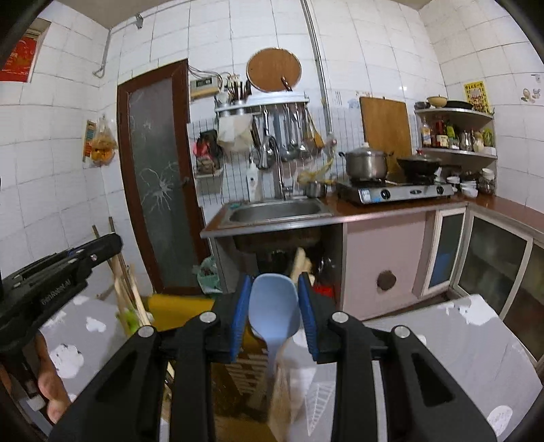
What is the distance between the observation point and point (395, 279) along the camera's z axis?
1039 millimetres

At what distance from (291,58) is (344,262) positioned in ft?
4.360

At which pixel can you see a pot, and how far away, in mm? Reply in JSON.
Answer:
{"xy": [366, 163], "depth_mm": 976}

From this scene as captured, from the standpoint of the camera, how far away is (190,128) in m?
1.230

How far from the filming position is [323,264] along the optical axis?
3.898 feet

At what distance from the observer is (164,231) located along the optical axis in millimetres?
1466

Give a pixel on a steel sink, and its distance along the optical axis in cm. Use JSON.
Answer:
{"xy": [277, 211], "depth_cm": 106.3}

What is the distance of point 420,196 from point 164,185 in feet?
5.363

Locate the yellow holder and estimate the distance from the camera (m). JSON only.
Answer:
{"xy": [177, 311], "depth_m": 0.159}

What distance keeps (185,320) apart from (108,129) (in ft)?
5.607

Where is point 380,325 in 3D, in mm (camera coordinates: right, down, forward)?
(173, 164, 276)

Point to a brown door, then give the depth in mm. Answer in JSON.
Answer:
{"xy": [159, 169], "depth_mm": 1324}

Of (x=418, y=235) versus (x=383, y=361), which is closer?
(x=383, y=361)

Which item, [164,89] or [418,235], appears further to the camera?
[164,89]

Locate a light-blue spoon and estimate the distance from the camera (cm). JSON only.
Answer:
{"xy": [273, 306], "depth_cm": 12.1}

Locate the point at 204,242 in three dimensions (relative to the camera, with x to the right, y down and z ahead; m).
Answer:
(-0.497, 0.143, 1.476)

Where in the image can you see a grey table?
(458, 340)

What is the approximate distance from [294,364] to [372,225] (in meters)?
0.826

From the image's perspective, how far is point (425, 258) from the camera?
3.242 ft

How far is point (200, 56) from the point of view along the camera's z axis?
3.515 ft

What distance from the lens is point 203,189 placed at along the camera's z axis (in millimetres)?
1364

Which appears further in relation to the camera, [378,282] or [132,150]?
[132,150]

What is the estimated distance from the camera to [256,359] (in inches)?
6.30
